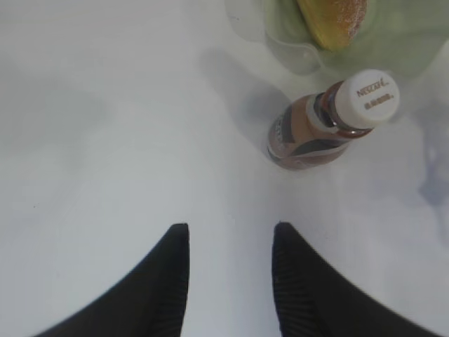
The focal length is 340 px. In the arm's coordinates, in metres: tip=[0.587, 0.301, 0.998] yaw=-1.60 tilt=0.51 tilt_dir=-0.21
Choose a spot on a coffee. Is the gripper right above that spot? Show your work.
Coffee: at (330, 119)
Where the gripper would land: (204, 218)
Error right in the picture ≈ 0.074 m
Error up in the picture ≈ 0.070 m
Picture right, in the arm's axes = (cos(yaw), sin(yaw)) = (cos(-1.60), sin(-1.60)) = (-0.029, -1.000)
Picture up, in the arm's axes = (-sin(yaw), cos(yaw)) = (1.000, -0.029)
Move = error right × picture right + error up × picture up = 0.074 × (-0.029, -1.000) + 0.070 × (1.000, -0.029) = (0.068, -0.076) m
Target = tip + move = (0.587, 0.301) + (0.068, -0.076) = (0.655, 0.225) m
Length of the move = √(0.068² + (-0.076)²) = 0.102 m
Lined up (within 0.02 m)? 0.102 ≥ 0.02, so no
